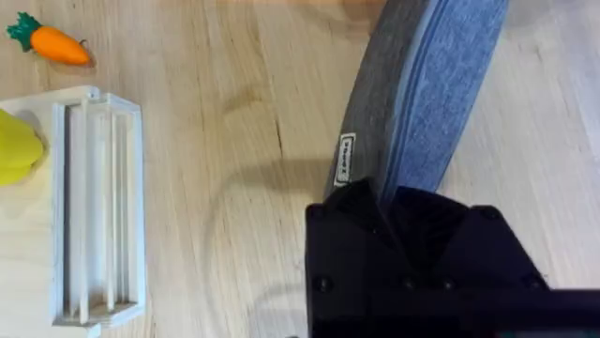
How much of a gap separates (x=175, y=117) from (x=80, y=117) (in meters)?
0.07

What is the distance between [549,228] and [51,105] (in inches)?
15.43

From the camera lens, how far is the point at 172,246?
302 mm

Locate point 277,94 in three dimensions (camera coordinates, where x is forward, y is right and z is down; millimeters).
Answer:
(297, -17, -68)

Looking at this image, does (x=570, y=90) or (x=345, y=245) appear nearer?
(x=345, y=245)

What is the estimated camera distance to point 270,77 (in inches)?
11.81

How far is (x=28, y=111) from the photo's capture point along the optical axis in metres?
0.27

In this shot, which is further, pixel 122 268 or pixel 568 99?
pixel 122 268

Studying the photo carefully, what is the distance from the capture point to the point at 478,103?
0.27 metres

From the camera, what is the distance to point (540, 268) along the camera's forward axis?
0.829ft

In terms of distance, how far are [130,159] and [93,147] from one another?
3.1cm

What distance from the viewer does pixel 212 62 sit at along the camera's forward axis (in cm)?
31.1

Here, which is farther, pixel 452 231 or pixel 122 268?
pixel 122 268

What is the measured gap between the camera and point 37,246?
25.9cm

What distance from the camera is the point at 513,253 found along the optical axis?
0.412ft

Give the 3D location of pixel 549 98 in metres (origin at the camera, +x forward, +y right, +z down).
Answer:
(0.262, 0.194, -0.057)

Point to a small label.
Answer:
[346,161]
